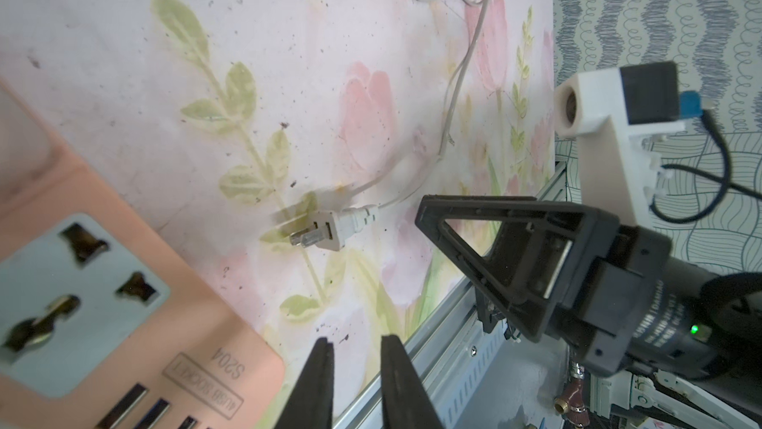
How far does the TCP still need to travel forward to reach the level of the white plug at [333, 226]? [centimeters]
5.6 centimeters.
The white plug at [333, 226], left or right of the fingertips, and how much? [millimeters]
Roughly 12 millimeters to the left for the white plug at [333, 226].
